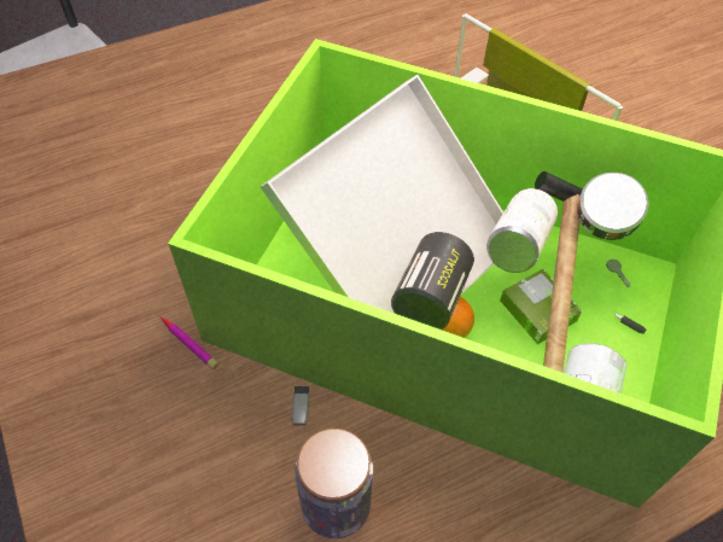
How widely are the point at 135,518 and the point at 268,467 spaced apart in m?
0.17

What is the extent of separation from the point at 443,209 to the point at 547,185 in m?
0.14

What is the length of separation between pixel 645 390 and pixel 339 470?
0.45 metres

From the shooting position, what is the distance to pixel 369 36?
137.4 centimetres

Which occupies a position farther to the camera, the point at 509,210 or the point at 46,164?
the point at 46,164

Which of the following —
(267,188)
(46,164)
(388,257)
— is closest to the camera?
(267,188)

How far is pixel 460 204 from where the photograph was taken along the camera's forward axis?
964 mm

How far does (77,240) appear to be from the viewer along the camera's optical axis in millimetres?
1078

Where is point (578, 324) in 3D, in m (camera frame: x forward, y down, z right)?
(0.999, 0.075, 0.306)

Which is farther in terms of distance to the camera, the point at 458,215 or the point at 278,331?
the point at 458,215

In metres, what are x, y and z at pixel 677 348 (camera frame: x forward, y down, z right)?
(0.880, 0.096, 0.393)

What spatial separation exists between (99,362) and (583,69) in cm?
98.7

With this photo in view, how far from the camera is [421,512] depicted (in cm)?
84.6

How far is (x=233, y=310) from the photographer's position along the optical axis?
0.87m

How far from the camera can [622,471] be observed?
0.80m

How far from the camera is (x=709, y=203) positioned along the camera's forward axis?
95.3 centimetres

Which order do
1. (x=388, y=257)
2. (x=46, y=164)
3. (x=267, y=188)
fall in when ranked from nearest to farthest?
1. (x=267, y=188)
2. (x=388, y=257)
3. (x=46, y=164)

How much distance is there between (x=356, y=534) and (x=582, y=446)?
28.0 cm

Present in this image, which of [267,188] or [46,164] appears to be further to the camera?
[46,164]

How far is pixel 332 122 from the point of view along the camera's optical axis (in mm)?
1117

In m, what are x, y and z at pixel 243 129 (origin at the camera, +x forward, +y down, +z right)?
(1.222, -0.243, -0.203)

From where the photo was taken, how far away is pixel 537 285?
3.287 ft

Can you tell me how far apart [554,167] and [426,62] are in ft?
1.42
